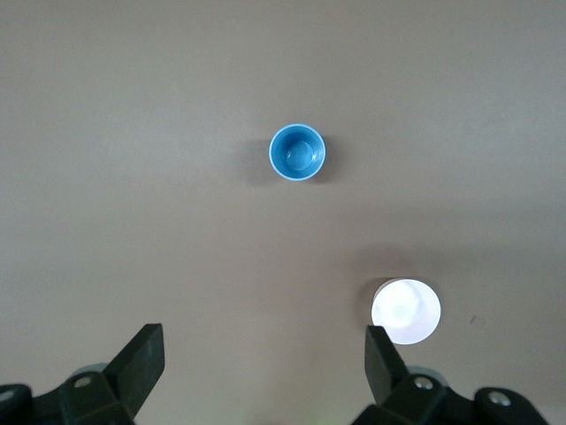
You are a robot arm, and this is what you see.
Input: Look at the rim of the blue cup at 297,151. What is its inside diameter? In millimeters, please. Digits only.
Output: 76
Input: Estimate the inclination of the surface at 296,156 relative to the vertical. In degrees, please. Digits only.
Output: 87
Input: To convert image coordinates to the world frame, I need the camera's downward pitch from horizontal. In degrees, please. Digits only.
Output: 83
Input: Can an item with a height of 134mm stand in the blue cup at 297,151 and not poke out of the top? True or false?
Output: False.
